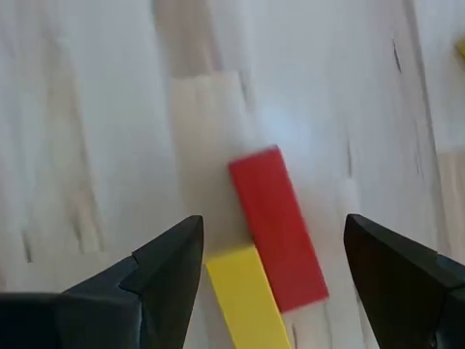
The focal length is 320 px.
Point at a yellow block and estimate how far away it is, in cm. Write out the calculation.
Pixel: (246, 297)
Edges: (222, 312), (272, 294)
Span in pixels = sqrt((272 - 222)**2 + (312 - 294)**2) = 53 px
Physical span ~ 2.4 cm
Distance from the camera = focal length * physical span / span in pixels = 320 * 2.4 / 53 = 14.5 cm
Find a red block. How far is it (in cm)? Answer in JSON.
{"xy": [275, 225], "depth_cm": 14.6}
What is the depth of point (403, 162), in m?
0.16
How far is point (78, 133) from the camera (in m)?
0.15
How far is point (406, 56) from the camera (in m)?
0.16
